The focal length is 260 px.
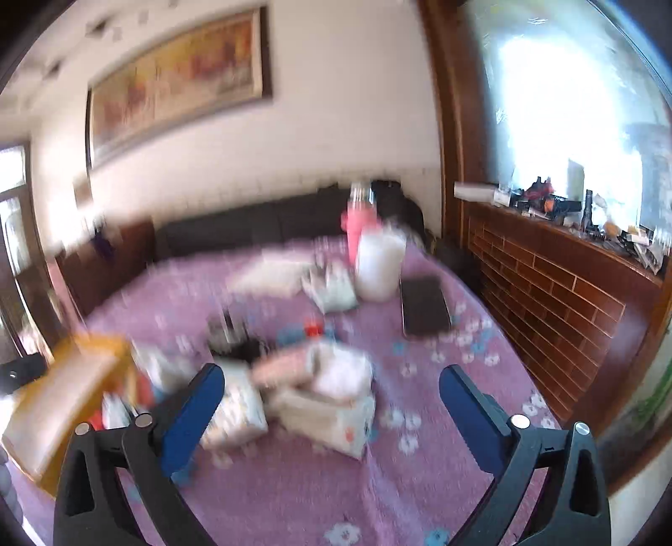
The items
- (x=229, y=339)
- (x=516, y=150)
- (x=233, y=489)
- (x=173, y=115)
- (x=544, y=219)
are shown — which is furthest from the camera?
(x=173, y=115)

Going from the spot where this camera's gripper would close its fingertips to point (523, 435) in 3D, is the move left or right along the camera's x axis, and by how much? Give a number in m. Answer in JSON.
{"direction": "right", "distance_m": 0.057}

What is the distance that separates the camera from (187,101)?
131.1 centimetres

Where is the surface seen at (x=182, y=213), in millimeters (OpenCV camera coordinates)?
(-1157, -595, 1691)

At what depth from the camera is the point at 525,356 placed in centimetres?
76.5

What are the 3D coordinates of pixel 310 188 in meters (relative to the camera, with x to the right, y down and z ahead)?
(-0.149, -0.703, 1.684)

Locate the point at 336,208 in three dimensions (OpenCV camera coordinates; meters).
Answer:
(0.026, -0.509, 1.558)

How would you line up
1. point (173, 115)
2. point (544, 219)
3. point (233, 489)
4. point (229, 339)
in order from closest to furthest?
1. point (233, 489)
2. point (229, 339)
3. point (544, 219)
4. point (173, 115)

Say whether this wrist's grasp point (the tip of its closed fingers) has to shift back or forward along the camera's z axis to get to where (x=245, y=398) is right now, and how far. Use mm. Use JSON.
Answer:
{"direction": "forward", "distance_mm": 91}

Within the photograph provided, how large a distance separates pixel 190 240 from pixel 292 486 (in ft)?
5.690

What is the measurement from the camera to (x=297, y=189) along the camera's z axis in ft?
5.526

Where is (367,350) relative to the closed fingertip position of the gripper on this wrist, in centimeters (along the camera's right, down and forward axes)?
(4.7, 4.6, 21.2)

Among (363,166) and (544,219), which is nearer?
(544,219)

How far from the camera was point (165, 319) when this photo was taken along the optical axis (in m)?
0.452

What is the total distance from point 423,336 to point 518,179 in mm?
1328

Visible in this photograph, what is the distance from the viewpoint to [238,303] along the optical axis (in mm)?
496

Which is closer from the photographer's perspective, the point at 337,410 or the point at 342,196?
the point at 337,410

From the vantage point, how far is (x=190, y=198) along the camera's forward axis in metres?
1.657

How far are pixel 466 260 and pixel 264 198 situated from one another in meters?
1.363

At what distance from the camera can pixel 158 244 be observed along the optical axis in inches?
60.38

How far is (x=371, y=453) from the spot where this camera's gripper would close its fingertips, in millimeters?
142

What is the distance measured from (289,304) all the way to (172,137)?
1.917 metres

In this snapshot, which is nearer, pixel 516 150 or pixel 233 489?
pixel 233 489

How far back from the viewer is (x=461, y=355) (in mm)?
299

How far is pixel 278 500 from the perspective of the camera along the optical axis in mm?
163

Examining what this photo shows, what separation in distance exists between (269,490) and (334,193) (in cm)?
159.8

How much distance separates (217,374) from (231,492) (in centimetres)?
16.9
